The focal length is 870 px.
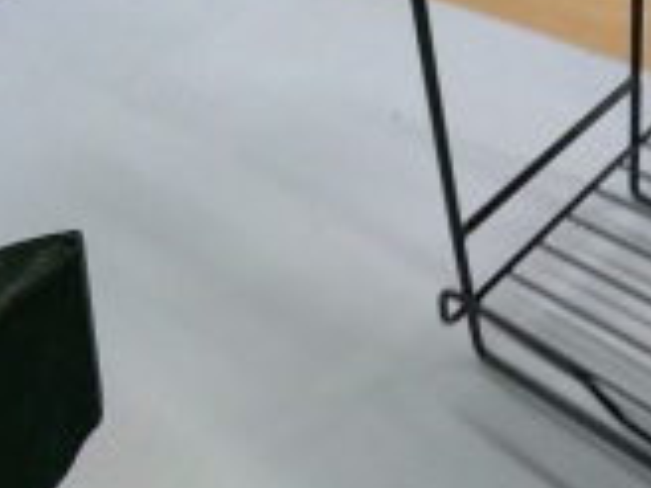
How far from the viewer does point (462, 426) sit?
30.7cm

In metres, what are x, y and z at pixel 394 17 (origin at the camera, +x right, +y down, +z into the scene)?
(0.042, -0.135, 0.505)

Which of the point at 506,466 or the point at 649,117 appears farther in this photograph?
the point at 649,117

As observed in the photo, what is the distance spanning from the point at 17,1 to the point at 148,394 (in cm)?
38.8

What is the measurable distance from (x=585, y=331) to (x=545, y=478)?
0.06 metres

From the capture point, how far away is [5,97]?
1.752 feet

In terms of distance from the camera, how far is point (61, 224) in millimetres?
437

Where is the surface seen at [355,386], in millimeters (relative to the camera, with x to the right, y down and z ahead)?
(12, 54, 330)

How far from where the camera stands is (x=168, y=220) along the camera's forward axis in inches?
16.57

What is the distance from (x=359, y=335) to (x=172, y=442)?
0.264 feet

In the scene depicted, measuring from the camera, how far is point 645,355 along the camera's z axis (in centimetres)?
31.0

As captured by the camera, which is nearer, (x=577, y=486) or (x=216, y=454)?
(x=577, y=486)

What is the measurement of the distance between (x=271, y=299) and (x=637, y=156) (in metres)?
0.16

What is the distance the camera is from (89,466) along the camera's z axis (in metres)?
0.33

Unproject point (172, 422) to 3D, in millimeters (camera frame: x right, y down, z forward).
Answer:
(-56, 67, 338)

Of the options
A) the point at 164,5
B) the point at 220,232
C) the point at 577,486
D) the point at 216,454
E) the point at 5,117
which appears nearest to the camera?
the point at 577,486

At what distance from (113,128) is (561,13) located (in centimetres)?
27.1

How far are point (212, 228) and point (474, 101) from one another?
0.15 m

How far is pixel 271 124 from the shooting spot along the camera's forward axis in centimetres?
45.7

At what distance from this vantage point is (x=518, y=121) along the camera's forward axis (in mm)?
416

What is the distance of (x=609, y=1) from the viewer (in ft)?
1.66

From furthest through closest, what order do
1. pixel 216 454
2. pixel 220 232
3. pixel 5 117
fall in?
1. pixel 5 117
2. pixel 220 232
3. pixel 216 454

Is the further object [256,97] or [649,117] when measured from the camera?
[256,97]
